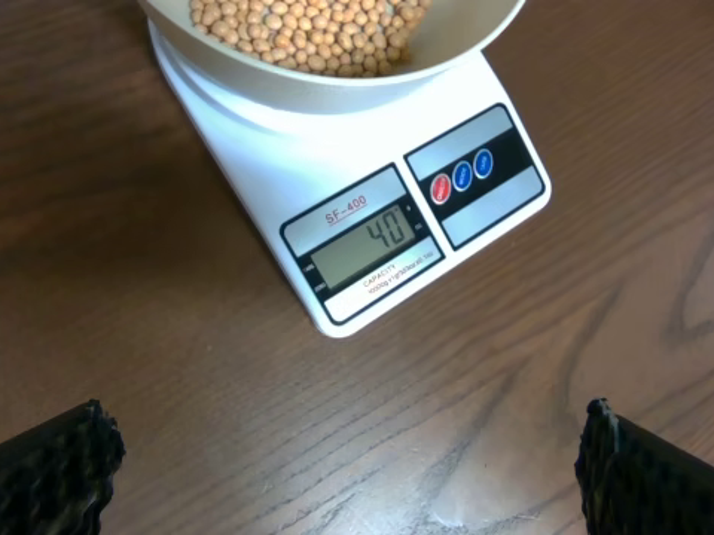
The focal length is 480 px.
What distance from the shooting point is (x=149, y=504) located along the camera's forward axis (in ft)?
0.69

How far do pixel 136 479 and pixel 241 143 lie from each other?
0.518ft

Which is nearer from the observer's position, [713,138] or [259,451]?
[259,451]

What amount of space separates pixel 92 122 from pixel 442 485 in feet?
0.81

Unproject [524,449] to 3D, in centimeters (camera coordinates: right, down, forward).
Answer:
(8.9, 9.7, 25.6)

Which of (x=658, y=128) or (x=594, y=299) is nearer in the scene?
(x=594, y=299)

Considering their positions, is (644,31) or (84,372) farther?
(644,31)

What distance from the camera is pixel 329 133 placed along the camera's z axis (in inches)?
8.99

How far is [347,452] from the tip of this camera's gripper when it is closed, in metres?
0.15

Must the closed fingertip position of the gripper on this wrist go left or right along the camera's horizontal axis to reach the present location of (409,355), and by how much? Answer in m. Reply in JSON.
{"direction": "right", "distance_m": 0.029}

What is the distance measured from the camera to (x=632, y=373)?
27.9cm

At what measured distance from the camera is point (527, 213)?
26.1 centimetres

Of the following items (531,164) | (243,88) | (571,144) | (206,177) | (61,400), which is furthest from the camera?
(571,144)

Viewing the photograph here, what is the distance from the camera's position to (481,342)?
10.22 inches

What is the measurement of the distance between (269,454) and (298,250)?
0.10 m

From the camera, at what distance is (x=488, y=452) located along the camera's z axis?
0.25m

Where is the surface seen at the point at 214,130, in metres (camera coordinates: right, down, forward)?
(-0.065, -0.063, 0.221)

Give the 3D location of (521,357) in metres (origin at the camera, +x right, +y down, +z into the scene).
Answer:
(0.089, 0.049, 0.264)

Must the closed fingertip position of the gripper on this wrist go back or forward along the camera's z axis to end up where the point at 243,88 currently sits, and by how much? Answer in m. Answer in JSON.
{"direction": "forward", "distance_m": 0.075}

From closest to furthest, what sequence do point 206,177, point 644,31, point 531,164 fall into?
point 206,177, point 531,164, point 644,31

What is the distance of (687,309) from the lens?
0.968 ft

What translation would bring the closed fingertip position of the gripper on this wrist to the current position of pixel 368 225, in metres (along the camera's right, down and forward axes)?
(0.007, -0.054, 0.139)

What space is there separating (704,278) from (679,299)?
0.03 m

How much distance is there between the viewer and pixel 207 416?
0.728ft

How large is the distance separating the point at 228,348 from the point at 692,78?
0.34 m

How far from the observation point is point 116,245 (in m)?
0.22

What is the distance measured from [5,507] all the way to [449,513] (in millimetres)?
220
